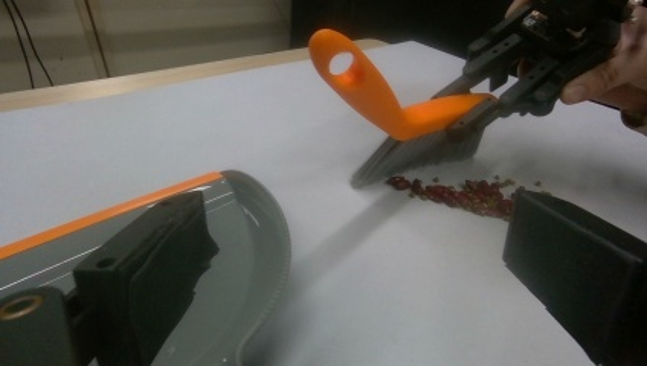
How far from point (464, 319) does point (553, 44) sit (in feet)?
0.661

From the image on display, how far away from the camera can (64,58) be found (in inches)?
45.53

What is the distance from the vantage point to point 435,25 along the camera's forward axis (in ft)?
3.379

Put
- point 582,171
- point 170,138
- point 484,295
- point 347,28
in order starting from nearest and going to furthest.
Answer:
point 484,295
point 170,138
point 582,171
point 347,28

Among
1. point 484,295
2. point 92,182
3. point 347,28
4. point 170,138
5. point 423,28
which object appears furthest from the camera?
point 347,28

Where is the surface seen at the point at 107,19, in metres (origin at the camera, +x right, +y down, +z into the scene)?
(-0.791, -0.601, 1.201)

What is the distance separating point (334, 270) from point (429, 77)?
41.2cm

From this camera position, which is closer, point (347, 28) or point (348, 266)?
point (348, 266)

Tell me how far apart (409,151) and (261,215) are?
14.1 centimetres

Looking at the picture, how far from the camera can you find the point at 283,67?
469mm

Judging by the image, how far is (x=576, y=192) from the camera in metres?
0.308

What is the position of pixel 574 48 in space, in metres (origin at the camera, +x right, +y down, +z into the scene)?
(0.175, -0.094, 0.229)

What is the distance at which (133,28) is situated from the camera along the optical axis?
50.11 inches

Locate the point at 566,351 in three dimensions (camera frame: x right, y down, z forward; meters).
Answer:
(0.135, 0.093, 0.182)

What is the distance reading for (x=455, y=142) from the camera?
25.8 cm

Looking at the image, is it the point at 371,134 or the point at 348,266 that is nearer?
the point at 348,266

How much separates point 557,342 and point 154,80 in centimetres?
49.2

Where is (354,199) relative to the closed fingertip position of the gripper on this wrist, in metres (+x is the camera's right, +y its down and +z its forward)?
(0.015, 0.005, 0.150)

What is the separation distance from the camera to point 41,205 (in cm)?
22.0

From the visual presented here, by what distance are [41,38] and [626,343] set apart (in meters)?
1.508

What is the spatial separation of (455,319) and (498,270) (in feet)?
0.185

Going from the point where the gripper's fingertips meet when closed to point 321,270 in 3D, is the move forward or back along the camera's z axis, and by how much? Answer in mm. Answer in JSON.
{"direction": "forward", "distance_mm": 92}

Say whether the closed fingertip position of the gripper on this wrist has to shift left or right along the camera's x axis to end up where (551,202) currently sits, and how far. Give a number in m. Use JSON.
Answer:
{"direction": "right", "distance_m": 0.044}

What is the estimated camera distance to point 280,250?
182 millimetres

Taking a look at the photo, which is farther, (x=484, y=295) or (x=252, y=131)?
(x=252, y=131)

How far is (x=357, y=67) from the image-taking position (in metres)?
0.192

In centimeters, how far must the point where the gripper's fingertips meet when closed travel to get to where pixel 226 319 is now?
10.6
